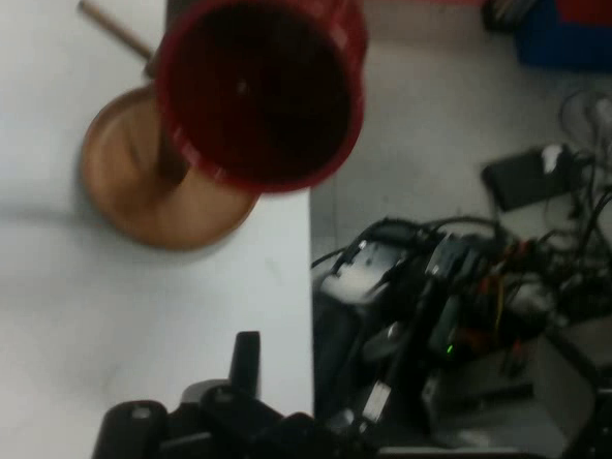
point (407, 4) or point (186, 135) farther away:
point (407, 4)
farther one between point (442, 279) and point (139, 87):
point (442, 279)
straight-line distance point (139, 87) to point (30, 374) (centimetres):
25
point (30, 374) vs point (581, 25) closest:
point (30, 374)
